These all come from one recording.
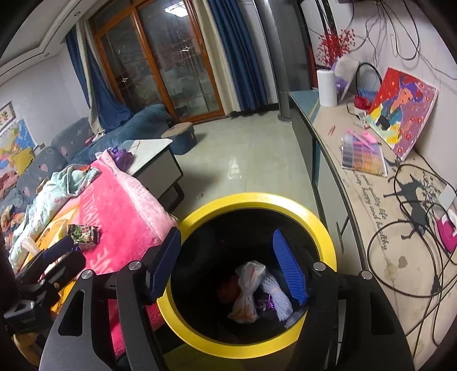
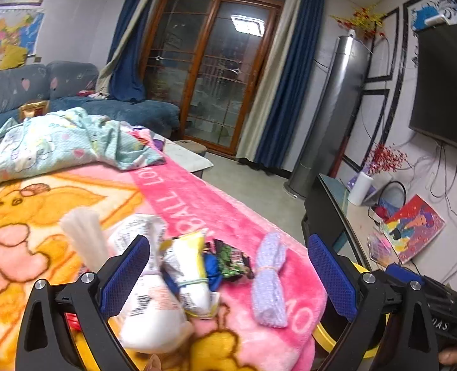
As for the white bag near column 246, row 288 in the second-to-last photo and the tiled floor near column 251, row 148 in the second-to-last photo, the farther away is the tiled floor.
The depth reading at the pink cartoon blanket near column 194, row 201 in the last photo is 40cm.
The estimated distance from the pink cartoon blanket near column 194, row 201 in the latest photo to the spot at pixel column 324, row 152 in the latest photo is 173cm.
